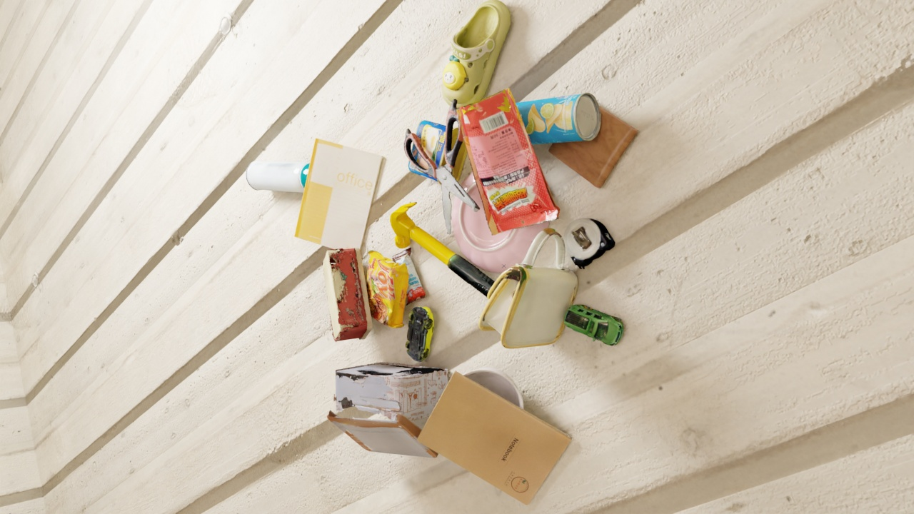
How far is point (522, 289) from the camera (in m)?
0.932
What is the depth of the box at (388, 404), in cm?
115.1
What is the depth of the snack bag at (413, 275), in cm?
121.0
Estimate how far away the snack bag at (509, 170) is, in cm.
99.2
